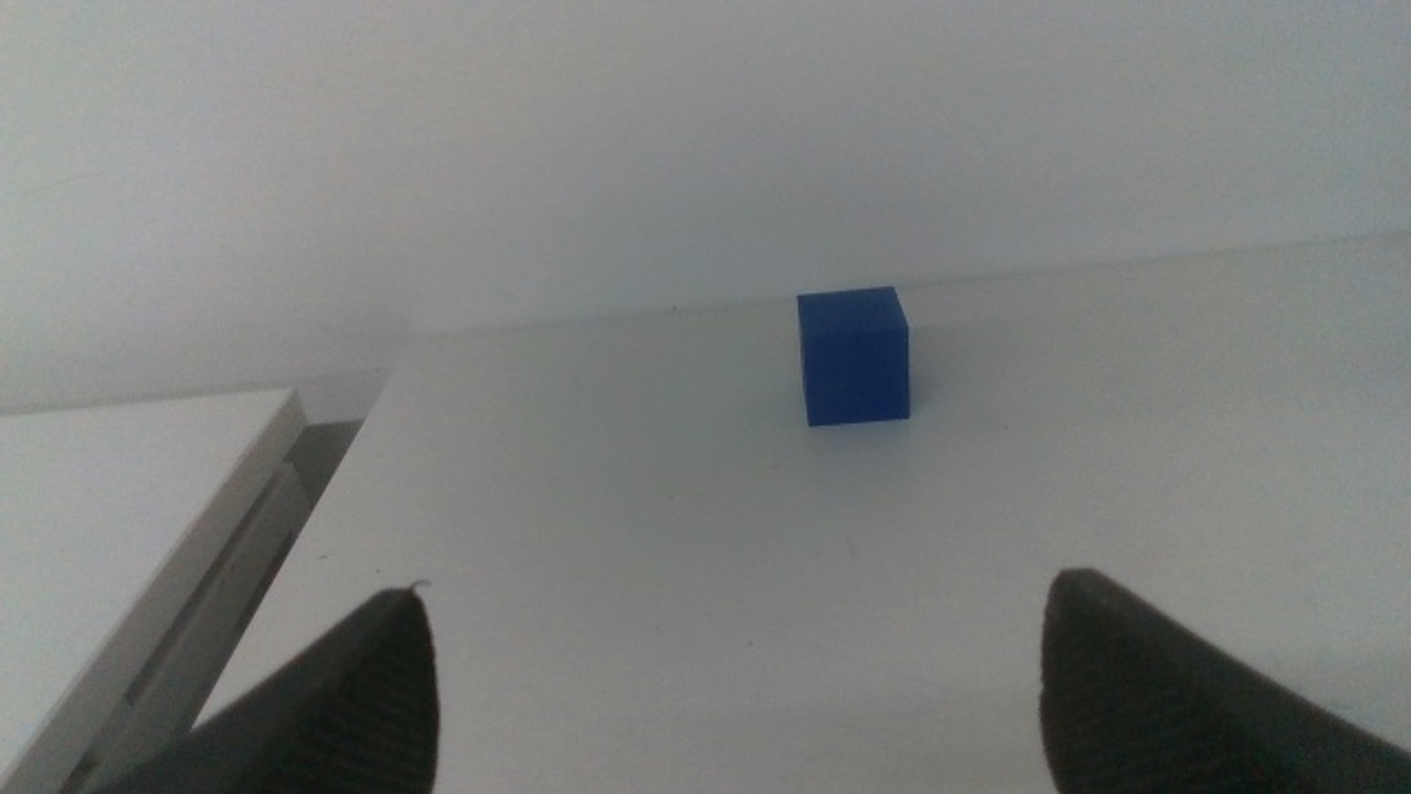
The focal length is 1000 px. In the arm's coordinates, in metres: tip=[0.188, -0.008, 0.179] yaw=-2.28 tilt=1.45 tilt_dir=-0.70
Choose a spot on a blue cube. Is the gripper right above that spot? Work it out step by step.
Blue cube: at (854, 358)
Going straight down, the gripper lands: below the image
Error right in the image ≈ 0.057 m
Error up in the image ≈ 0.348 m
Image right, in the arm's axes = (cos(yaw), sin(yaw)) = (cos(-2.28), sin(-2.28)) = (-0.651, -0.759)
Image up, in the arm's axes = (-sin(yaw), cos(yaw)) = (0.759, -0.651)
Move = error right · image right + error up · image up = 0.057 · (-0.651, -0.759) + 0.348 · (0.759, -0.651) = (0.227, -0.270) m
Goal = tip + move = (0.188, -0.008) + (0.227, -0.270) = (0.415, -0.278) m
Distance to move = √(0.227² + (-0.270)²) = 0.353 m
Lined up (within 0.02 m)? 0.353 ≥ 0.02, so no
